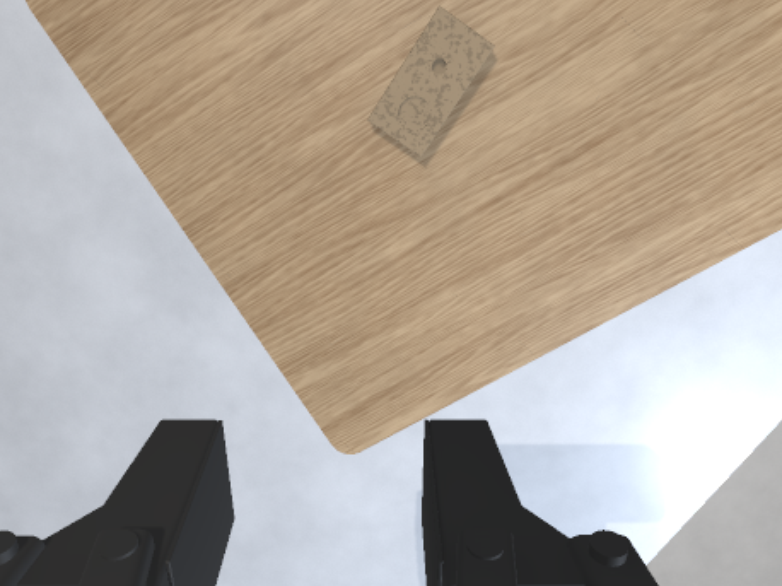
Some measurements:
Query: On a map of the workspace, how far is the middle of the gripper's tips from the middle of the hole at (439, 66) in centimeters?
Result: 8.5
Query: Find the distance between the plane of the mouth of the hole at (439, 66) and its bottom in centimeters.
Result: 0.7
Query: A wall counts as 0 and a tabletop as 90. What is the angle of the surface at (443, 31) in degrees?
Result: 90
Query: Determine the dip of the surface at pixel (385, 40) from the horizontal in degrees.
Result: 0
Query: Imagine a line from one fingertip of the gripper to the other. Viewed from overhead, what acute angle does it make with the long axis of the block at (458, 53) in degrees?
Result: 56
